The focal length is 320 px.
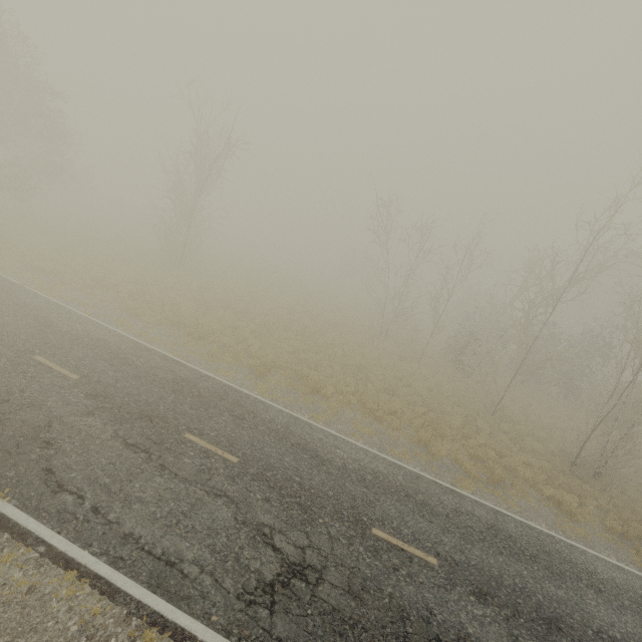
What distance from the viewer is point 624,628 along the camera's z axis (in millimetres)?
8234

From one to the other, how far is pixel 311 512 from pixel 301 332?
13958 mm

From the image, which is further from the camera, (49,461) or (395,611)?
(49,461)

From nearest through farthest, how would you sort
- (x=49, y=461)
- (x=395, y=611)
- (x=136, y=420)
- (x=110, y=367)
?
(x=395, y=611)
(x=49, y=461)
(x=136, y=420)
(x=110, y=367)

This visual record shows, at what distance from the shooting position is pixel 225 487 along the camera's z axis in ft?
27.0

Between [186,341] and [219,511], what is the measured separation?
9.65 metres

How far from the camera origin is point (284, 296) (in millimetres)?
29812

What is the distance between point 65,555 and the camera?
19.3ft

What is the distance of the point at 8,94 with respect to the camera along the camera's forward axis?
22.5 m

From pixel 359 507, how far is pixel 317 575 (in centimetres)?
245

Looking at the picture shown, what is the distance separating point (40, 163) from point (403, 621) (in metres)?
34.8

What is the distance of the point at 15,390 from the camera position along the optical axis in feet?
29.2

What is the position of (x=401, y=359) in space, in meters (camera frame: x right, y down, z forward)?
(6.08, 2.91, 24.16)

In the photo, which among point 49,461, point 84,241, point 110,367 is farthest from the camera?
point 84,241

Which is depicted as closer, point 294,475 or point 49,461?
point 49,461

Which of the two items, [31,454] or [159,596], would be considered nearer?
[159,596]

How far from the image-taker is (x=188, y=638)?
5.39 m

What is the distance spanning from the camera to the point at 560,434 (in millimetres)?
19969

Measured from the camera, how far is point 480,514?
10625 millimetres

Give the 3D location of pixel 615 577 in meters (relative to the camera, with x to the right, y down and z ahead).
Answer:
(9.13, 7.95, 9.95)
